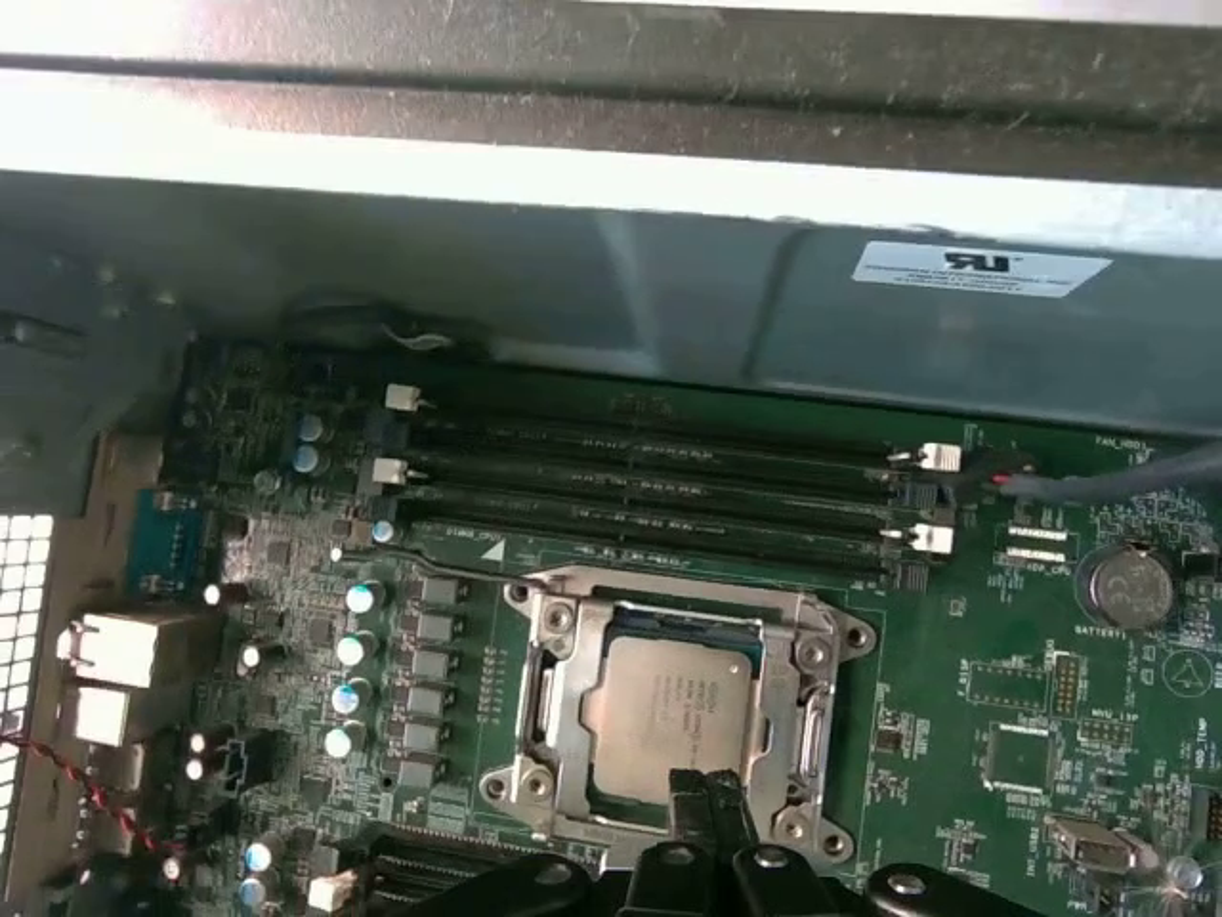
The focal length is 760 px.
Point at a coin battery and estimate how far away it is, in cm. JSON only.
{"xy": [1121, 583], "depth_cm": 19.2}
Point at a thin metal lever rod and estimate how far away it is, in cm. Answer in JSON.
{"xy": [421, 562], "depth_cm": 21.5}
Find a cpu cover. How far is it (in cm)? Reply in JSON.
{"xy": [816, 711], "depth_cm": 19.8}
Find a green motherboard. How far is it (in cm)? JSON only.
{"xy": [1032, 707], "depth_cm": 19.9}
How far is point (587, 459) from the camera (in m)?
0.214
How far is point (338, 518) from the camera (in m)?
0.223
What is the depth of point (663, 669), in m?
0.201
